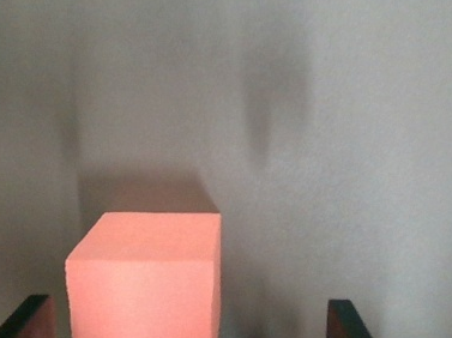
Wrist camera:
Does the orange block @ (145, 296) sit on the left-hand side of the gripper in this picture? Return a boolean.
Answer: true
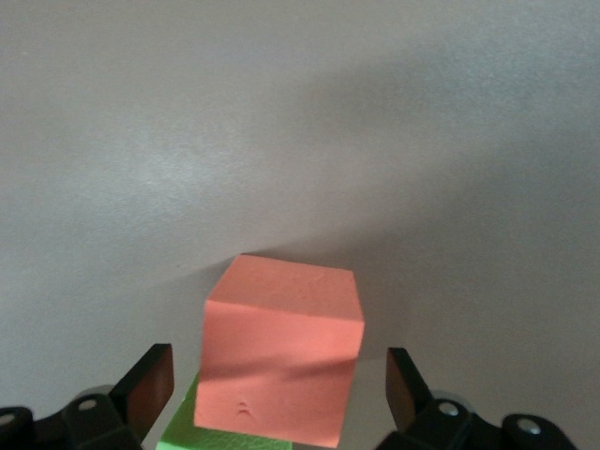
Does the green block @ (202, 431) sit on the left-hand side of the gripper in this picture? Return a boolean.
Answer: true
